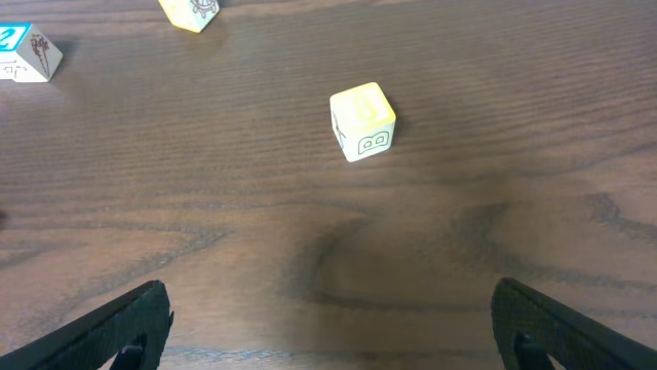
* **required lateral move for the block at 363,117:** right
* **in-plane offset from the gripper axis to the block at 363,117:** 0.021 m to the right / 0.027 m up
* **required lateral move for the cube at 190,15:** left
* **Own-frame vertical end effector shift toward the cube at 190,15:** up
